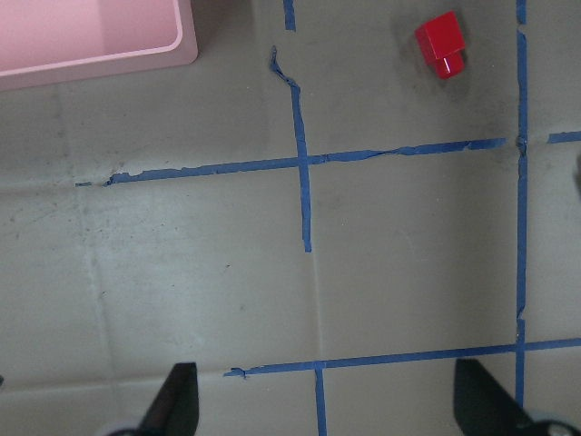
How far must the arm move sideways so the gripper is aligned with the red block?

13.1 centimeters to the right or so.

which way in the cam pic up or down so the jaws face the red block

Camera frame says up.

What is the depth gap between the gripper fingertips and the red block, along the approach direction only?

Around 27.3 centimeters forward.

